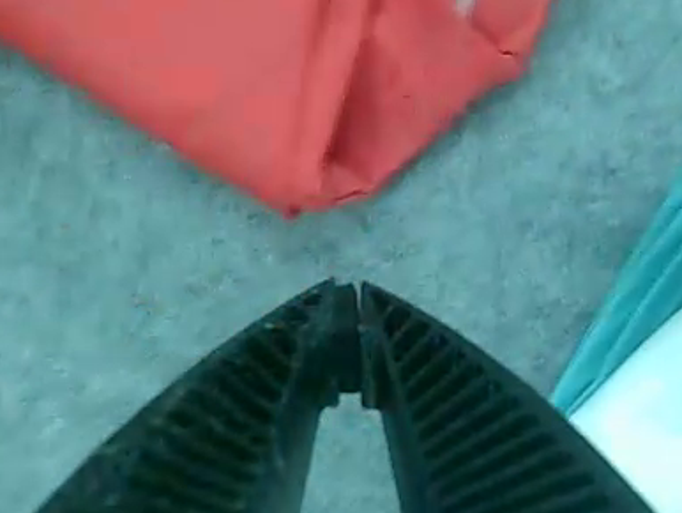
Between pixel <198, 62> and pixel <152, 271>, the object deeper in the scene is pixel <152, 271>.
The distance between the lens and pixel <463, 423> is 10 cm.
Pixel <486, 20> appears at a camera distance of 22 cm.
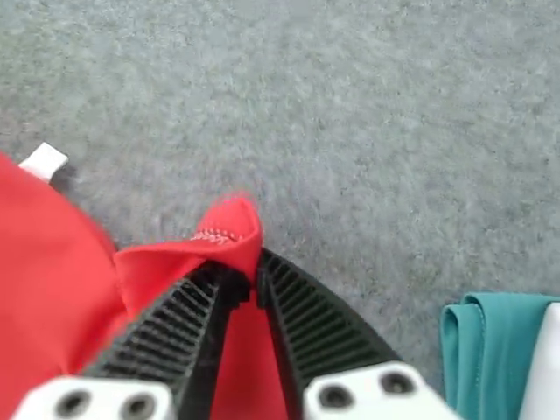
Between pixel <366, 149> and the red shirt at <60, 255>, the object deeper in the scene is pixel <366, 149>.
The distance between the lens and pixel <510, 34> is 22 cm.
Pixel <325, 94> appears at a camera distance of 20 cm.
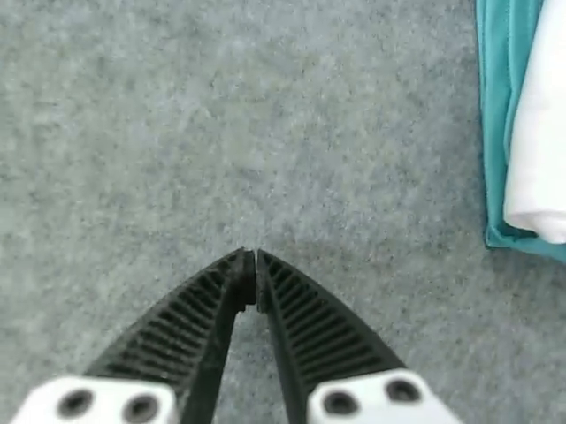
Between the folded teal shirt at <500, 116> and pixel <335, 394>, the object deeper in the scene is the folded teal shirt at <500, 116>.
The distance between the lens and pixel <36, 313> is 13 cm.
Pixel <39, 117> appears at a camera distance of 13 cm.
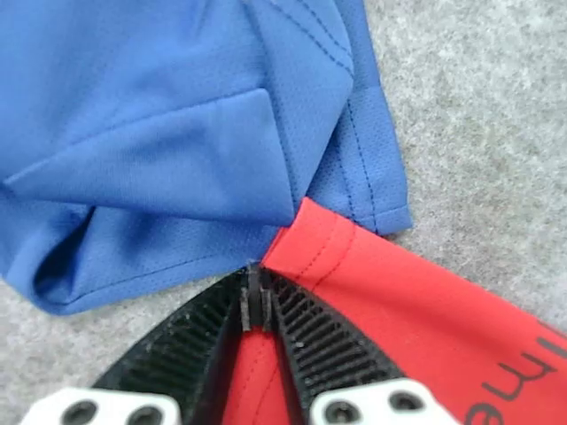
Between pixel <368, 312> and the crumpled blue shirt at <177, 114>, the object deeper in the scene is pixel <368, 312>.
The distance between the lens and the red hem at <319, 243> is 11 cm.
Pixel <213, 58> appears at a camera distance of 10 cm.
